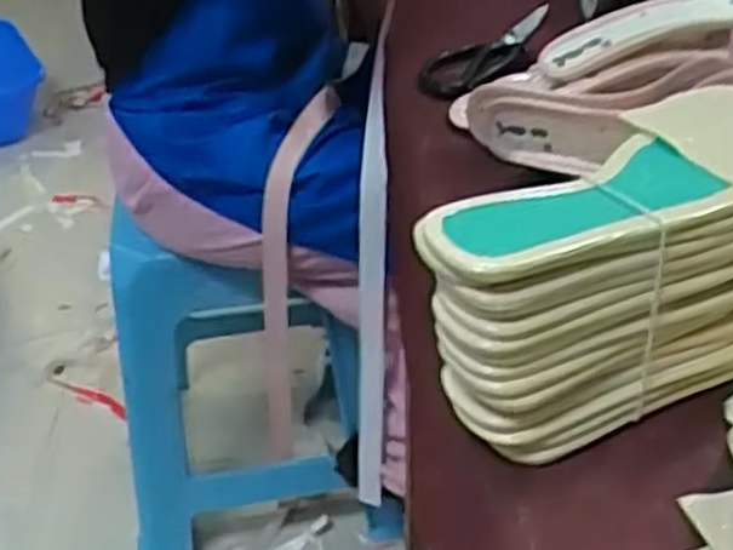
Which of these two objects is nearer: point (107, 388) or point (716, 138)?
point (716, 138)

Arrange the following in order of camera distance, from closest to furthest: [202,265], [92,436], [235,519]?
[202,265]
[235,519]
[92,436]

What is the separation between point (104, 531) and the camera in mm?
1290

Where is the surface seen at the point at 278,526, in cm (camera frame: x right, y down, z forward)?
(-12.1, 34.3, 130.3)

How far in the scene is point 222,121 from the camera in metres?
0.955

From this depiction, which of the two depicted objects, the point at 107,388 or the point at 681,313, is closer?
the point at 681,313

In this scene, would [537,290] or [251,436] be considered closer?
[537,290]

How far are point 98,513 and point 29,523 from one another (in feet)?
0.321

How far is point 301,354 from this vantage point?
152.5 centimetres

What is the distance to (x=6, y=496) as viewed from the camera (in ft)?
4.503

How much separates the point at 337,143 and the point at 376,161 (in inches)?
1.68

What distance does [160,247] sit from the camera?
40.26 inches

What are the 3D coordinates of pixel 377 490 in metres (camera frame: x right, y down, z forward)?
(0.013, 0.256, 1.137)

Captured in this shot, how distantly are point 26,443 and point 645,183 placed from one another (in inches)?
49.16

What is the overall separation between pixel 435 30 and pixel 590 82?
31.9 centimetres

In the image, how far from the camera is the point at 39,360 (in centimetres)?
163.2

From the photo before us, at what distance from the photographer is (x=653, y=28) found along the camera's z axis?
716mm

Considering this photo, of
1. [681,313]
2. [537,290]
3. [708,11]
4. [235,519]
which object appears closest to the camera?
[537,290]

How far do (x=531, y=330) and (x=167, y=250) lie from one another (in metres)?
0.670

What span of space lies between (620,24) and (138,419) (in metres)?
0.770

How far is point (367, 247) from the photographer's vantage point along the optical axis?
0.961 meters

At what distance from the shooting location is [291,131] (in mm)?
949

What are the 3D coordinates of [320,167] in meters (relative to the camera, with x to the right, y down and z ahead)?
(-0.045, -0.105, 0.939)
